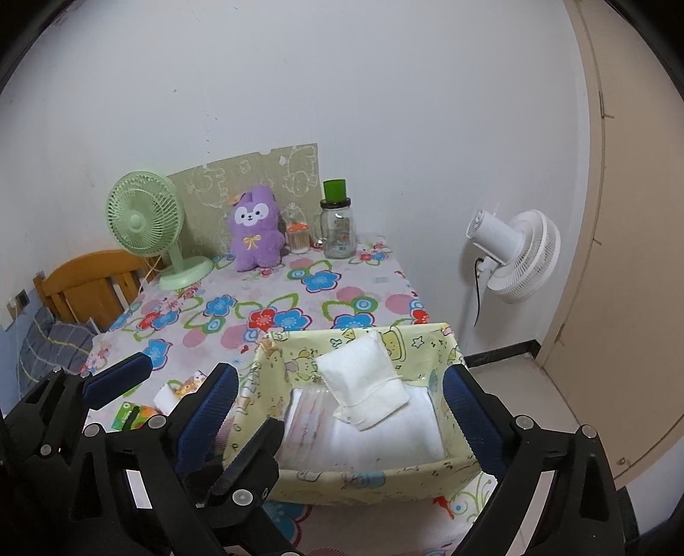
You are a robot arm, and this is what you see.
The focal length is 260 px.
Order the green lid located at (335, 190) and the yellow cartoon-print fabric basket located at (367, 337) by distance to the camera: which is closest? The yellow cartoon-print fabric basket is closest.
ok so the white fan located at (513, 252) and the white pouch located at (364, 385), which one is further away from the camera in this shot The white fan.
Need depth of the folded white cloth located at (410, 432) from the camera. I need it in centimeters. 24.7 centimeters, roughly.
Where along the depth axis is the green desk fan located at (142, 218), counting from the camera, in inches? Estimated at 17.4 inches.
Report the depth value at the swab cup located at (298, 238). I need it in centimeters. The depth is 65.8 centimeters.
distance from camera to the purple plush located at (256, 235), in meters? Approximately 0.601 meters.
